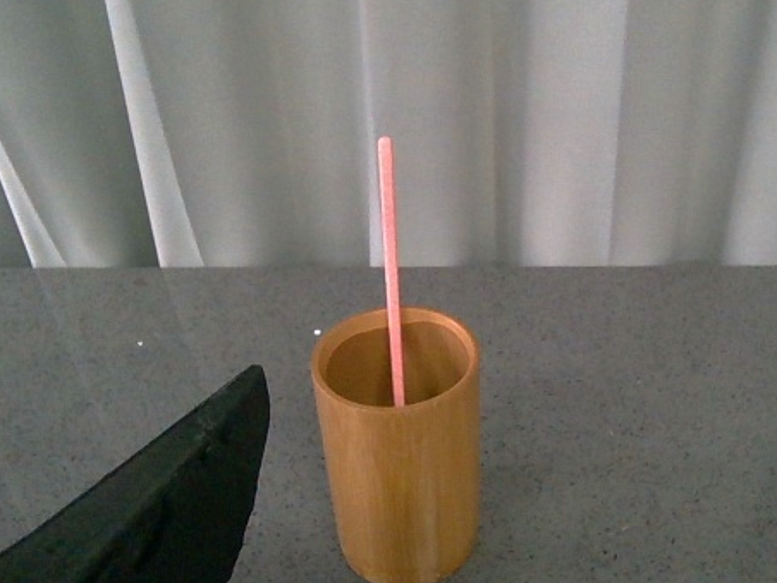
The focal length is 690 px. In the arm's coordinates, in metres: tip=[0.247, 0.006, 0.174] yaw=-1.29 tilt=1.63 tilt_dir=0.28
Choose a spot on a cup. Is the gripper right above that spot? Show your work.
Cup: pixel (401, 463)
Where the gripper would land: below the picture
Error right in the picture ≈ -0.050 m
Error up in the picture ≈ 0.158 m
Picture right, in the arm's axes = (cos(yaw), sin(yaw)) = (cos(-1.29), sin(-1.29)) = (0.277, -0.961)
Picture up, in the arm's axes = (-sin(yaw), cos(yaw)) = (0.961, 0.277)
Move = error right × picture right + error up × picture up = -0.050 × (0.277, -0.961) + 0.158 × (0.961, 0.277) = (0.138, 0.092) m
New position = tip + move = (0.247, 0.006) + (0.138, 0.092) = (0.385, 0.098) m
Distance to move = √(0.138² + 0.092²) = 0.166 m
Lined up (within 0.02 m)? 0.166 ≥ 0.02, so no
